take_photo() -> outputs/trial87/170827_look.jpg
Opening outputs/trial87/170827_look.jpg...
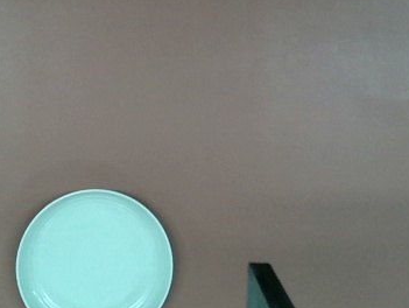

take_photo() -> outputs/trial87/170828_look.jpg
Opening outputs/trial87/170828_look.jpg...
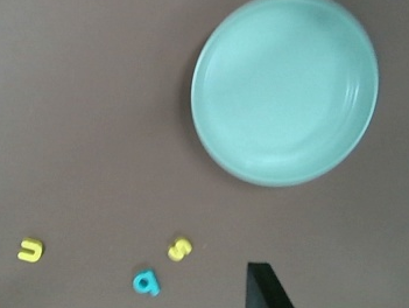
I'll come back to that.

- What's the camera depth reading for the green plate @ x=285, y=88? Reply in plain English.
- 19.4 in, roughly.
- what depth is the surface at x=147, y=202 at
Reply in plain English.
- The camera is 20.0 in from the surface at x=147, y=202.
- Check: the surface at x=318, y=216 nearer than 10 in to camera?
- No.
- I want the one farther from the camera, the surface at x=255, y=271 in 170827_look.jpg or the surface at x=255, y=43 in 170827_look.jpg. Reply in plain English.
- The surface at x=255, y=43 in 170827_look.jpg.
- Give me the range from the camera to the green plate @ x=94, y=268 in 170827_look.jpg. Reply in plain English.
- About 23.4 in.
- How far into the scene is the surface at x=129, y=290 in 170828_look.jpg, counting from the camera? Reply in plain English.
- The surface at x=129, y=290 in 170828_look.jpg sits about 21.3 in away.
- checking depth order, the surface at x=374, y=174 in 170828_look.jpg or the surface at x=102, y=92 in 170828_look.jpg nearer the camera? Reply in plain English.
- That would be the surface at x=102, y=92 in 170828_look.jpg.
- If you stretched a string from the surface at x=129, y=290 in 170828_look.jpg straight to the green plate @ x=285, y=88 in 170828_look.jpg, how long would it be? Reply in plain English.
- About 11.6 in.
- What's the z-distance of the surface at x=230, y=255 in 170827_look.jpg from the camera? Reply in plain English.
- Close to 24.8 in.
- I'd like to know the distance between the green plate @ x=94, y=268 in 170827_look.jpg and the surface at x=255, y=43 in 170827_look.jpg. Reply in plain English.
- Straight line: 14.4 in.
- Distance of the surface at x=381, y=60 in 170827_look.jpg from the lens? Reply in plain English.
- Close to 25.4 in.
